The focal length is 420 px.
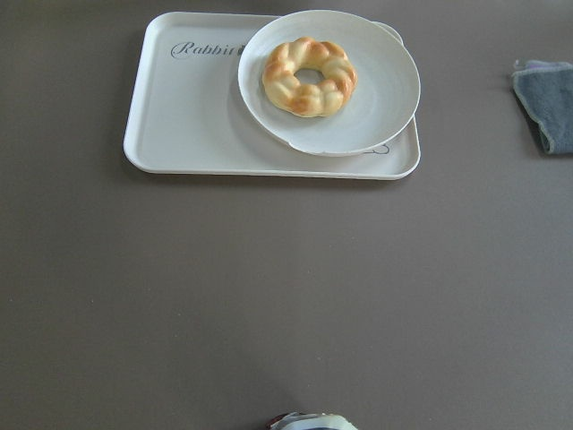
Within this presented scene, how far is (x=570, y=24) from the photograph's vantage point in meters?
0.561

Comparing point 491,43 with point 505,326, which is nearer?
point 505,326

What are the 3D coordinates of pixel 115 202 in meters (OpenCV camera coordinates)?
(-0.167, -0.014, 0.407)

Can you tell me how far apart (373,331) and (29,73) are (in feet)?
1.516

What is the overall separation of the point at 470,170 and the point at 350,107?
0.483 feet

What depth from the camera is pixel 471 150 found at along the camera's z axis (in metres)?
0.461

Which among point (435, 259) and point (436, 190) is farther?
point (436, 190)

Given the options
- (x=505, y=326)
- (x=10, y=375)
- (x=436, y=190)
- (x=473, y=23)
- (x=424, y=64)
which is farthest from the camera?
(x=473, y=23)

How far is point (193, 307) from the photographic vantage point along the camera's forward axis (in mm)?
370

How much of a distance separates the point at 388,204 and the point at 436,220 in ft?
0.167

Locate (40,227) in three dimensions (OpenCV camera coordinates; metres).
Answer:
(-0.232, 0.010, 0.391)

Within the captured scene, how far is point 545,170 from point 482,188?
0.268 feet

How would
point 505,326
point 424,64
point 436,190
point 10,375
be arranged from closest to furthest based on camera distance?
point 10,375, point 505,326, point 436,190, point 424,64

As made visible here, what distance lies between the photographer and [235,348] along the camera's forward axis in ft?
1.172

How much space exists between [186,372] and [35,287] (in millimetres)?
156

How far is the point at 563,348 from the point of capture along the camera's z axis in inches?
14.79

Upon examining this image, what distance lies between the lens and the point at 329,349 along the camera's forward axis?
0.362m

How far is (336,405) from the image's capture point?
34.4 cm

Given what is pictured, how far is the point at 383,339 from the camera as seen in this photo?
1.209 feet

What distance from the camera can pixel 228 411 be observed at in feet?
1.104

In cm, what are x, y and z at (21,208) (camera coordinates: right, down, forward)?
(-25.5, -0.9, 39.8)

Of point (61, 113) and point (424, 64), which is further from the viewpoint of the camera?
point (424, 64)

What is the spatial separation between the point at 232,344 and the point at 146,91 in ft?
0.957
